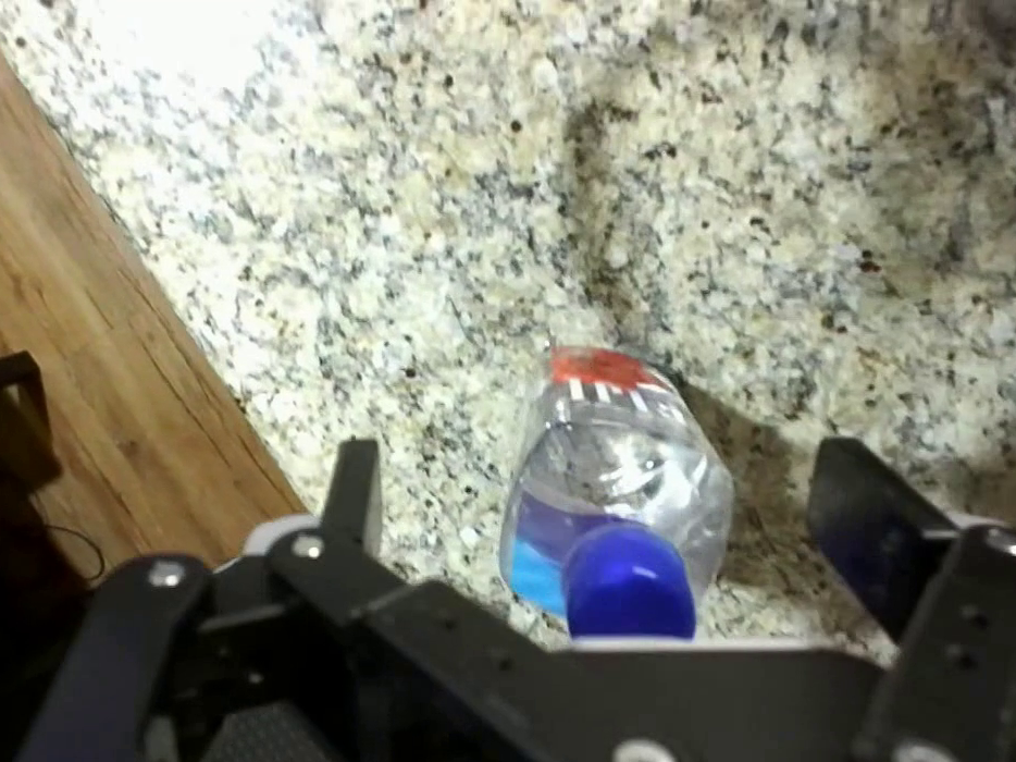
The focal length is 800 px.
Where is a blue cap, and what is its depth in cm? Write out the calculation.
Location: (628, 591)
Endpoints: (563, 580), (687, 581)
Size in pixels = √((687 − 563)² + (581 − 580)²) = 124 px
Physical size ≈ 2.8 cm
Distance = focal length × physical size ÷ size in pixels = 800 × 2.8 ÷ 124 = 18.1 cm
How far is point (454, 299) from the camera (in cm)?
35.2
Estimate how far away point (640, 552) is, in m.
0.19
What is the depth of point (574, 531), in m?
0.21
